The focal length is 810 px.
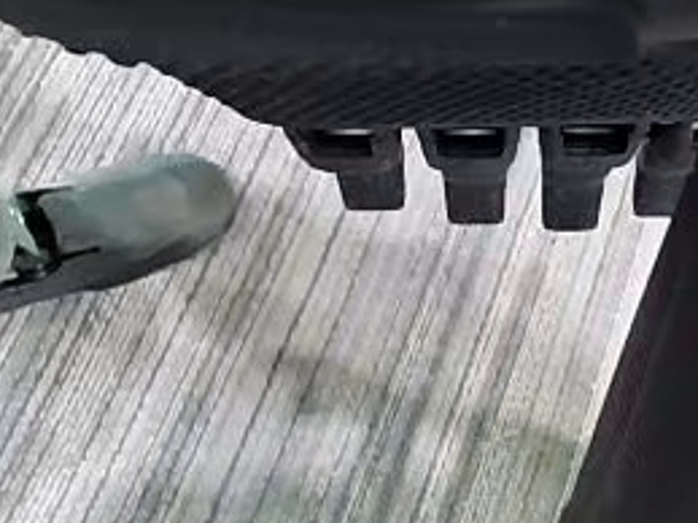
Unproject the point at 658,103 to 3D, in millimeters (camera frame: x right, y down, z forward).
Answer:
(36, -19, 91)

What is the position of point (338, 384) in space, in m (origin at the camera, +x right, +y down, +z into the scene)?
(-0.004, 0.072, 0.504)

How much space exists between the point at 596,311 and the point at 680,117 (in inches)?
17.90

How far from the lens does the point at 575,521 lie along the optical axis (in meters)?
0.091

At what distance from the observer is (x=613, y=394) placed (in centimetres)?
8.5

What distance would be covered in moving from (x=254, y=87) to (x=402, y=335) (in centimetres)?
41.8

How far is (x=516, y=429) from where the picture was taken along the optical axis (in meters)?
0.510

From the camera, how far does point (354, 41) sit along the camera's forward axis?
0.066m

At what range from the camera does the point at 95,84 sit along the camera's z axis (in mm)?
523

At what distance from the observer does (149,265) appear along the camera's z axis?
0.493 m

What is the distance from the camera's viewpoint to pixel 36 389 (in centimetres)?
50.5

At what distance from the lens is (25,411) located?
0.504m

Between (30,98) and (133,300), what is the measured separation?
0.134 m

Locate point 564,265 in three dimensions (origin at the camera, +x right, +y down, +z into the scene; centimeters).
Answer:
(14.3, 0.3, 52.9)

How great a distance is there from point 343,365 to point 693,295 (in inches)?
17.40

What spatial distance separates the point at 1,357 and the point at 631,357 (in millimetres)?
480

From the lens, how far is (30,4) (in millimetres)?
69

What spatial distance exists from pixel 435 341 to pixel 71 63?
0.902ft
